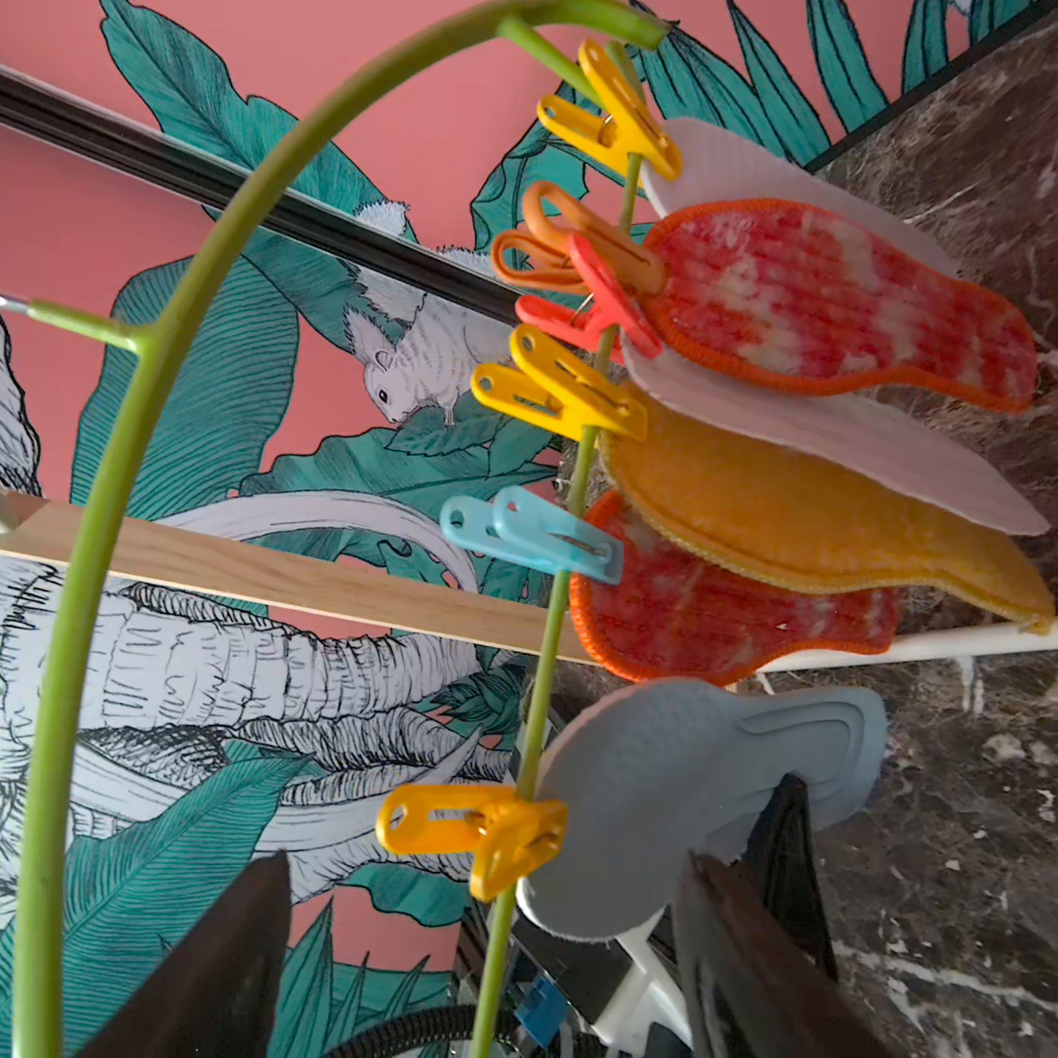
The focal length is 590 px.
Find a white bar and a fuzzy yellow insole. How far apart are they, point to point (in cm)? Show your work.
White bar: at (973, 641), depth ≈ 27.9 cm
Fuzzy yellow insole: at (797, 523), depth ≈ 19.5 cm
Difference across the image ≈ 13.9 cm
Depth difference = 27.9 - 19.5 = 8.4 cm
Total distance = sqrt(difference across the image^2 + depth difference^2) = sqrt(13.9^2 + 8.4^2) = 16.2 cm
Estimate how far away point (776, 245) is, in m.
0.212
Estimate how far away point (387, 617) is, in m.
0.336
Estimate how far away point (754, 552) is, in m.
0.187
